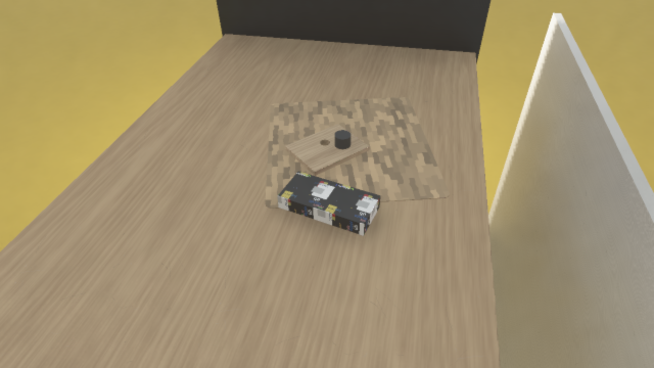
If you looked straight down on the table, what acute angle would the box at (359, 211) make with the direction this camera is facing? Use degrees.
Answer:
63
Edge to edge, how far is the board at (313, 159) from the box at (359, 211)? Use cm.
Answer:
3
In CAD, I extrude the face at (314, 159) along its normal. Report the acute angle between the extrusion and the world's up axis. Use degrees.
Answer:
0
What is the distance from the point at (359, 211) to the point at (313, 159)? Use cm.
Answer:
19
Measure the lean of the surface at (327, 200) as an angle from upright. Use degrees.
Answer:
90
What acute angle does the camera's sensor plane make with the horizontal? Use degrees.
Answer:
49
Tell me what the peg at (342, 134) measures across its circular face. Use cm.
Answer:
4
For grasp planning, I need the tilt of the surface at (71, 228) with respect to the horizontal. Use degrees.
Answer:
0
